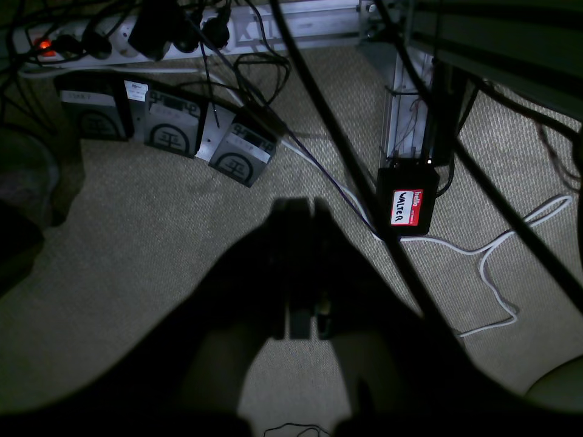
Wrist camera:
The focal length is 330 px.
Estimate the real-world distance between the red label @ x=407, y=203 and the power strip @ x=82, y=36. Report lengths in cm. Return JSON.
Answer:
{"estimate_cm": 54.0}
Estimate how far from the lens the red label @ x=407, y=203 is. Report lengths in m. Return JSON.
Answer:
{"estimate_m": 0.580}
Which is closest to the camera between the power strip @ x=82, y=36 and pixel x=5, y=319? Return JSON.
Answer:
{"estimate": "power strip @ x=82, y=36"}
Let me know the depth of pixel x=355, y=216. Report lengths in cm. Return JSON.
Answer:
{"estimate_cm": 66.7}
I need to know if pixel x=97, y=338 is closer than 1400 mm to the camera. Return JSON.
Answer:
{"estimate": true}
